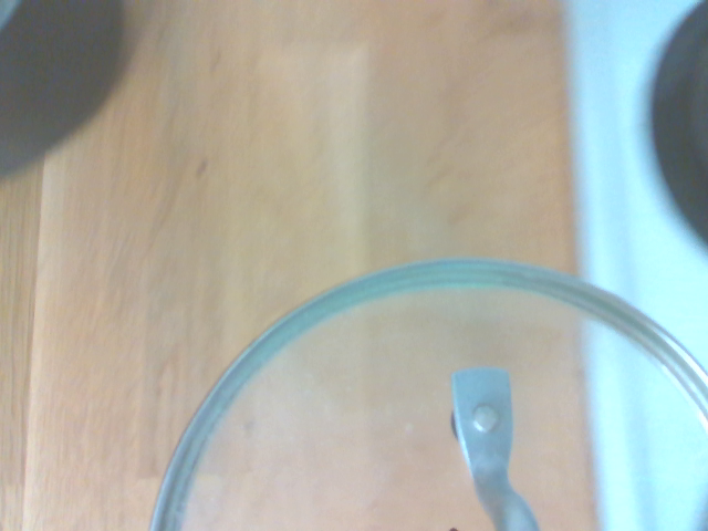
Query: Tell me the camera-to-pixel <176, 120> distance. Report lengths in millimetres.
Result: 352 millimetres
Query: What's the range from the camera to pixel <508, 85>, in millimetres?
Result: 353 millimetres
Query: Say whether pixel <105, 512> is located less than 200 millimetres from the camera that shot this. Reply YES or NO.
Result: NO
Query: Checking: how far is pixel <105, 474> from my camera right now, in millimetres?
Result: 320 millimetres
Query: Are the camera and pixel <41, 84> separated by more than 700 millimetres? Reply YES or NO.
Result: NO
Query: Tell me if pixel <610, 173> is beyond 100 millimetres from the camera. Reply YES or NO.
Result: YES
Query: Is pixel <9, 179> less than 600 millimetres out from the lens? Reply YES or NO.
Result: YES
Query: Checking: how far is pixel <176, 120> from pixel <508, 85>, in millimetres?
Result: 174 millimetres
